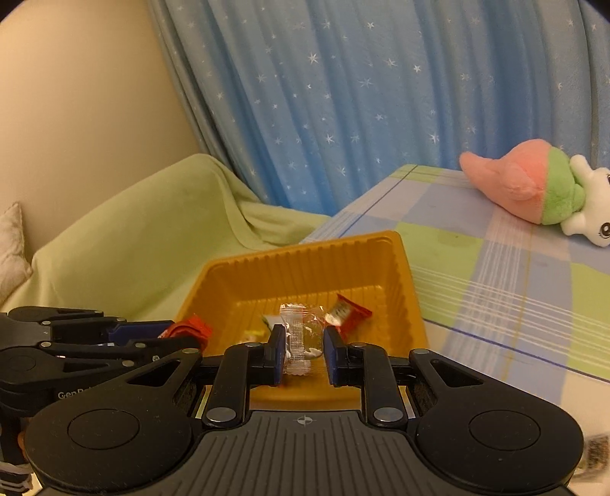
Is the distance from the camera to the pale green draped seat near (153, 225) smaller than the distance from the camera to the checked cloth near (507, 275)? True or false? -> False.
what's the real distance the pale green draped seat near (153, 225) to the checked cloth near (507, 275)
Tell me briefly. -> I get 113.4 centimetres.
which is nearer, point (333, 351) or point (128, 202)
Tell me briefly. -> Point (333, 351) sits closer.
